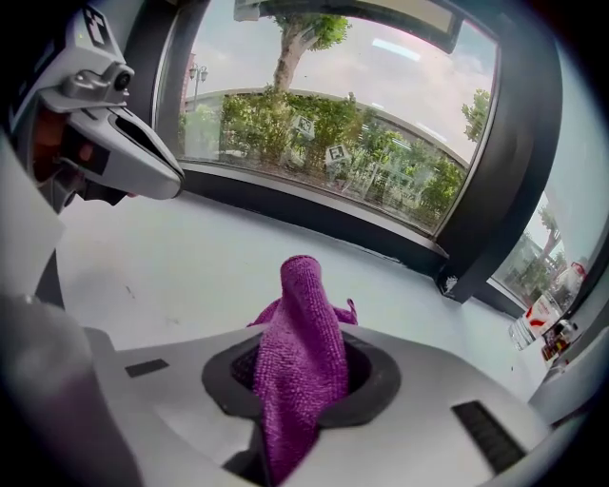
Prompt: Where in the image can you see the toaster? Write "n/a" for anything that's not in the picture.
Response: n/a

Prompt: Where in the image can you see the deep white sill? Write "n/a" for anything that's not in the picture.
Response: (191, 266)

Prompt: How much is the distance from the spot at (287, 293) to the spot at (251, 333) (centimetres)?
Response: 3

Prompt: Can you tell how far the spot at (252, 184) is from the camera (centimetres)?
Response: 22

